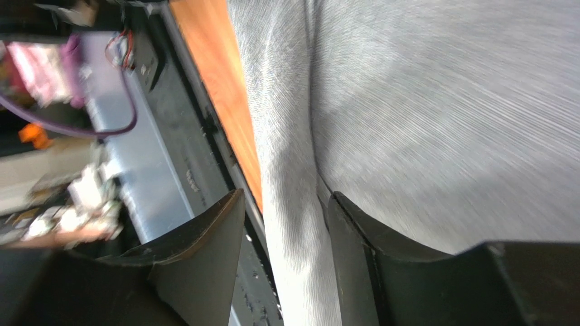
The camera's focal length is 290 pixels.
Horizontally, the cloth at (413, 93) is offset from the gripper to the right.
